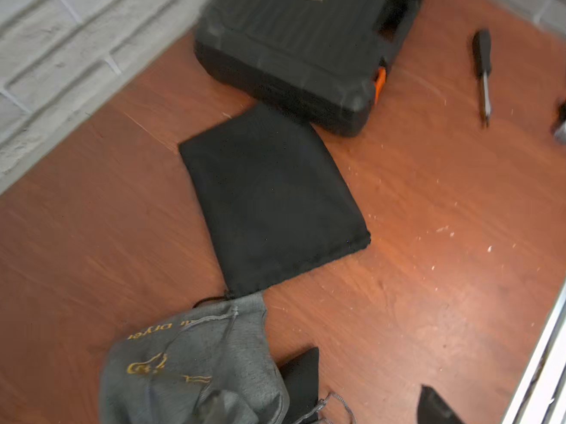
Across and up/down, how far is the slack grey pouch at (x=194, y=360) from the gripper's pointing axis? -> 126 millimeters to the left, then 142 millimeters down
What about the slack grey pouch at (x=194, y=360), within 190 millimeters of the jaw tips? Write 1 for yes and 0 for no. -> 0
